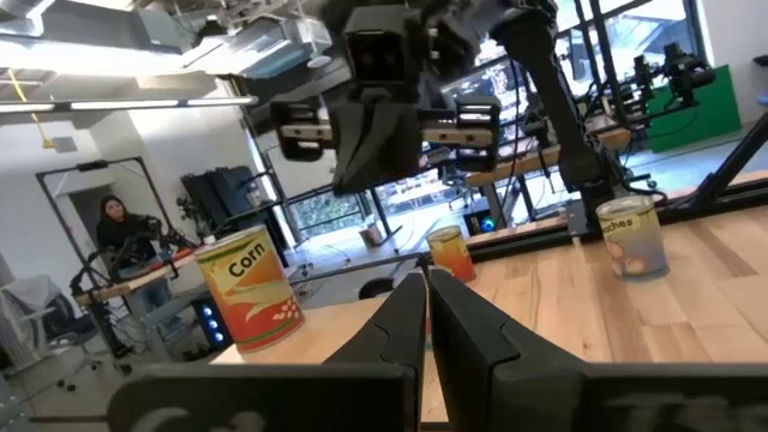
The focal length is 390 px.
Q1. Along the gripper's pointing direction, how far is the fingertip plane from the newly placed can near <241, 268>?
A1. Something like 20.2 cm.

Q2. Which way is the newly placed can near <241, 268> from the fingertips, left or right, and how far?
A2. 13.6 cm left, more or less.

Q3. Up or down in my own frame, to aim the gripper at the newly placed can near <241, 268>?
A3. It's down.

